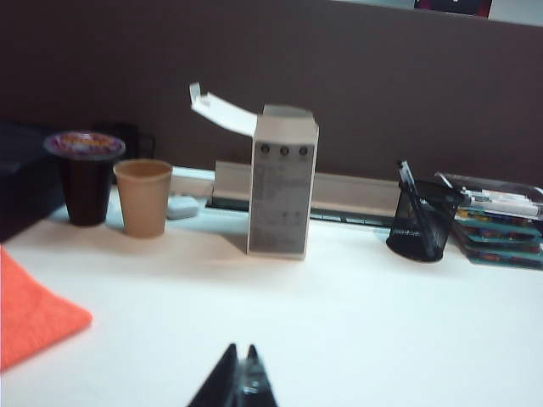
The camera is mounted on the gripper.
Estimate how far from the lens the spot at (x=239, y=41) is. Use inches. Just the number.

25.7

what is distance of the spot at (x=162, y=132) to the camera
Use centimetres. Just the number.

72.1

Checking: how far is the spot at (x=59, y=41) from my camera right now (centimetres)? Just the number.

66.0

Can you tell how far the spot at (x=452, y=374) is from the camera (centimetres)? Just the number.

36.1

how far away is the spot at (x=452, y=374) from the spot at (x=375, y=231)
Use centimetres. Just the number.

29.5

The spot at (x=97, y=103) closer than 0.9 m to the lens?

yes

